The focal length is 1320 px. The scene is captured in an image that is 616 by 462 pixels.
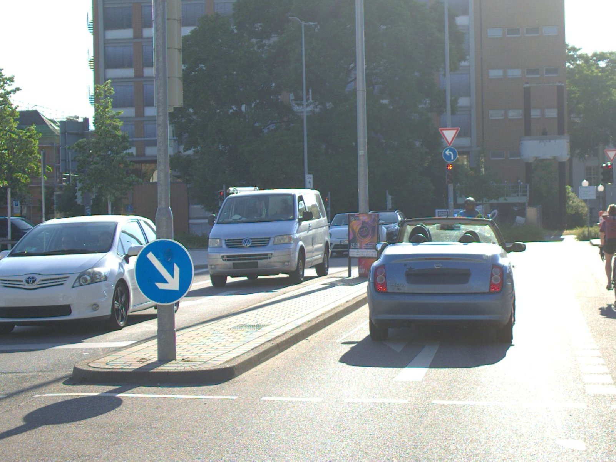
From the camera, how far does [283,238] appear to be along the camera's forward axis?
26.4m

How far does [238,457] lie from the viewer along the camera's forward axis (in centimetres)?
835

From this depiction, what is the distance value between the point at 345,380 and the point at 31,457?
407 centimetres

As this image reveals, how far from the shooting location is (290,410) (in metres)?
10.0

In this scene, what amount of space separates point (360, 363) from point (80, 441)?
4.82 metres

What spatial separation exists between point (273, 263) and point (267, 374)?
13.9m

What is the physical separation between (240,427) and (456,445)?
1.61 m

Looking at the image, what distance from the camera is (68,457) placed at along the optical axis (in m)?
8.35

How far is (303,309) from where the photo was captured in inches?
717

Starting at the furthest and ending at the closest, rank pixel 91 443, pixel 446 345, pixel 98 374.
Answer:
pixel 446 345 → pixel 98 374 → pixel 91 443

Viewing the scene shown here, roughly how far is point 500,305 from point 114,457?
21.9ft

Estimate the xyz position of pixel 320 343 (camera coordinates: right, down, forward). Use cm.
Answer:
(15, 127, 1498)

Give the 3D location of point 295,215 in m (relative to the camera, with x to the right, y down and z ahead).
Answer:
(-0.25, -0.31, 27.13)

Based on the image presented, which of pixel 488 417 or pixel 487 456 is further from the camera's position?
pixel 488 417

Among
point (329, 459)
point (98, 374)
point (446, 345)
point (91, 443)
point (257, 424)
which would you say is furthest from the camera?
point (446, 345)

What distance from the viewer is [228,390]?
1132cm

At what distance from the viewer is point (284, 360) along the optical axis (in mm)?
12361

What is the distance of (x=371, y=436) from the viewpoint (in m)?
8.89

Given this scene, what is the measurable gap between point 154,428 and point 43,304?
24.5ft

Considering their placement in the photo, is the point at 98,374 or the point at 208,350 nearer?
the point at 98,374

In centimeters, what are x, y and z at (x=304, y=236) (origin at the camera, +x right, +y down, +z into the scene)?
(-7, 11, 2658)

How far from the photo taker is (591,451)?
27.9 ft

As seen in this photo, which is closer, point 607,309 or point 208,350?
point 208,350
